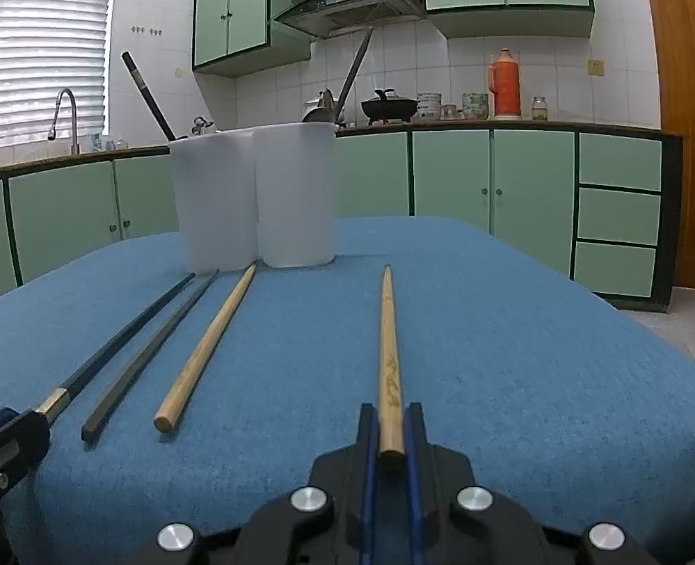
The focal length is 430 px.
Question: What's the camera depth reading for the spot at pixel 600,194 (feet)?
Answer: Around 4.9 feet.

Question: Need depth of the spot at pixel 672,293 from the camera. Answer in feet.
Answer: Roughly 5.5 feet from the viewpoint.

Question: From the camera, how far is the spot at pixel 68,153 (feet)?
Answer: Roughly 5.6 feet.

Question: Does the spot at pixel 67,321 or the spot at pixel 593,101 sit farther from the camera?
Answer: The spot at pixel 593,101.

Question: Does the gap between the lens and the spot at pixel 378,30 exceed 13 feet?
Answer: No.

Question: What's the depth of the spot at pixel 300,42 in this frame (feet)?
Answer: About 7.7 feet.

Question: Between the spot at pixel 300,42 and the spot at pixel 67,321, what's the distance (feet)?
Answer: Roughly 8.4 feet in a straight line.

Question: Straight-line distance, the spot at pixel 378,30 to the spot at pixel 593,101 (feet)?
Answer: The distance is about 4.2 feet.

